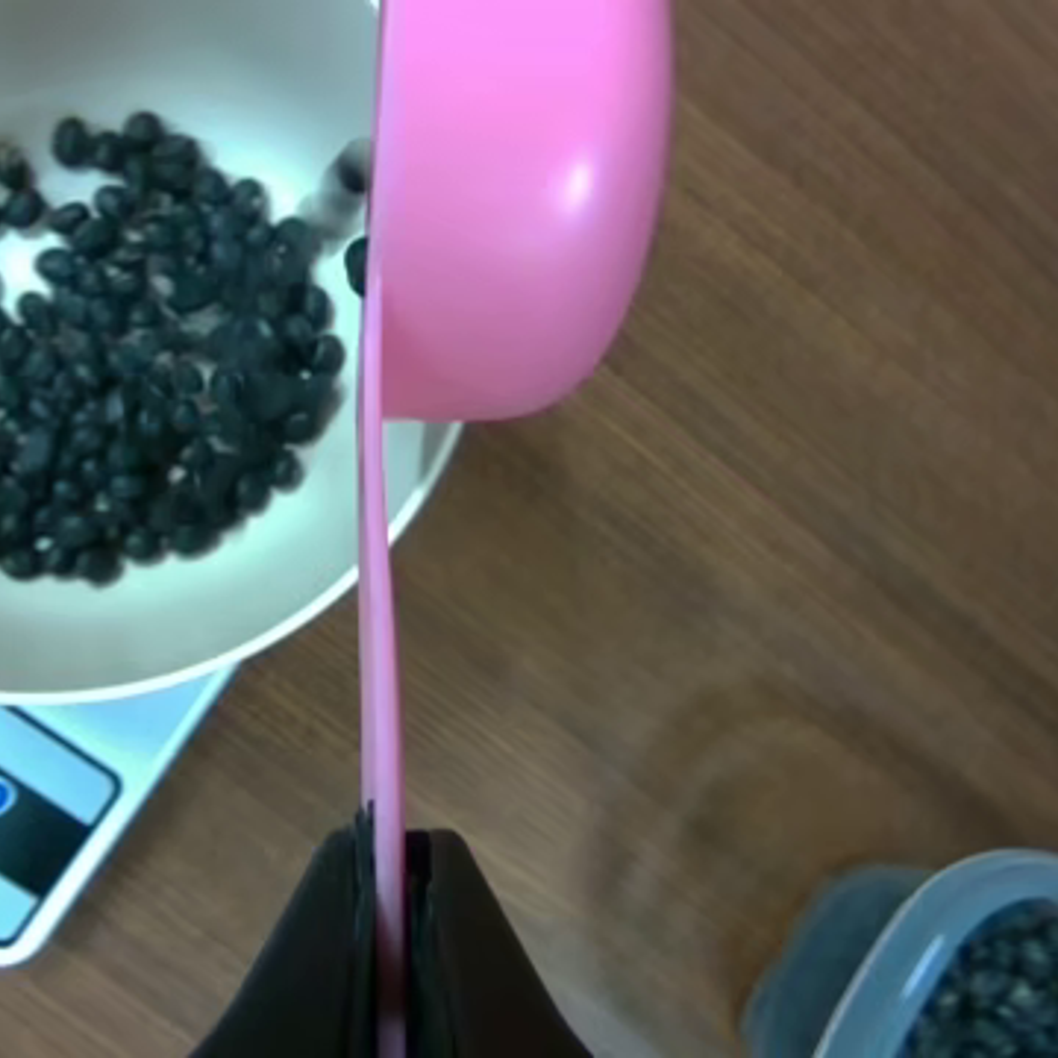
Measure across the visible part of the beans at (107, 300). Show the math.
Physical span ≈ 11.6 cm
Edge pixels: (75, 580), (129, 116)
Span in pixels = √((129 - 75)² + (580 - 116)²) = 467 px
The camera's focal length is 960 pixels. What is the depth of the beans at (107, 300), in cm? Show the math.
Distance from the camera = focal length · physical span / span in pixels = 960 · 11.6 / 467 = 23.8 cm
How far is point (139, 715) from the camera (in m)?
0.250
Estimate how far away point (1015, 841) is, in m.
0.314
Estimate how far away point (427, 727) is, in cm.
28.6
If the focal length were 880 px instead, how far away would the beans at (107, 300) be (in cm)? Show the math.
Distance from the camera = focal length · physical span / span in pixels = 880 · 11.6 / 467 = 21.9 cm
